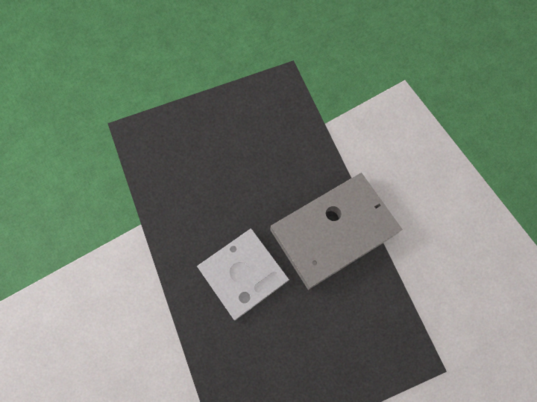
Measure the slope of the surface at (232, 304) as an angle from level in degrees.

0 degrees

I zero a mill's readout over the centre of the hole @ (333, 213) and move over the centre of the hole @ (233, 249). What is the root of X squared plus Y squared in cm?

17.8 cm

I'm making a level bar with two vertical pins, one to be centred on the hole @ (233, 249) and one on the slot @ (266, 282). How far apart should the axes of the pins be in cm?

7.8 cm

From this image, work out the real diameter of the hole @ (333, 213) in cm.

2.7 cm

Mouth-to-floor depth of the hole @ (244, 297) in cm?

1.1 cm

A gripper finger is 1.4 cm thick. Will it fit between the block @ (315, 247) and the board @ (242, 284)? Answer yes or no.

Yes

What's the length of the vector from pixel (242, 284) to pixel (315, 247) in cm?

13.5 cm

